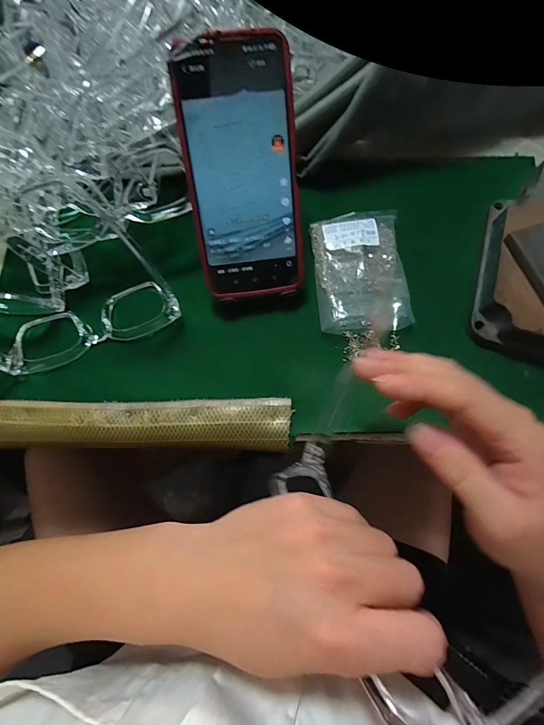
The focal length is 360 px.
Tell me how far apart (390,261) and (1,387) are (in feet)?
1.149

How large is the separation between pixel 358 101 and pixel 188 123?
14.9cm

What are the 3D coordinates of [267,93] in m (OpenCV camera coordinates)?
(-0.003, -0.184, 0.243)

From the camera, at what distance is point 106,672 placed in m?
0.207

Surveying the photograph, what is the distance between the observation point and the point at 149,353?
0.303 metres

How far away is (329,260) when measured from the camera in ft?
1.012

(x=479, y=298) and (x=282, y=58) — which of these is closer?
(x=282, y=58)

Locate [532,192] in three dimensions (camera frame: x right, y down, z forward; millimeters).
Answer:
(229, -149, 312)

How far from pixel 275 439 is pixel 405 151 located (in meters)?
0.310

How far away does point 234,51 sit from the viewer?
233mm

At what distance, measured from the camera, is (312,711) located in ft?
0.570

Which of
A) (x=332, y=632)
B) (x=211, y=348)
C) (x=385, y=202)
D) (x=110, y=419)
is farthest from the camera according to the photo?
(x=385, y=202)

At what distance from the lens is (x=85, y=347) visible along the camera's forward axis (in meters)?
0.297

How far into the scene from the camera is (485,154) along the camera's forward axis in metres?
0.363

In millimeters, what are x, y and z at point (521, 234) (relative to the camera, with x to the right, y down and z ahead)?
(199, -102, 284)

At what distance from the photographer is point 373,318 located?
30.5cm

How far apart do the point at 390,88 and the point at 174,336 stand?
0.277 metres

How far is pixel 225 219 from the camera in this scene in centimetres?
27.2

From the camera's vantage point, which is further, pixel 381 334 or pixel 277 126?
pixel 381 334

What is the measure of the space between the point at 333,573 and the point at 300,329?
0.195 m

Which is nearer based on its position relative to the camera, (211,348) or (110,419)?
(110,419)

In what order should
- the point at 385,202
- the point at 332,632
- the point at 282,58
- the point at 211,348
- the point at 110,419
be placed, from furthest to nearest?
1. the point at 385,202
2. the point at 211,348
3. the point at 110,419
4. the point at 282,58
5. the point at 332,632

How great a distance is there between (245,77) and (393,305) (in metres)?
0.197
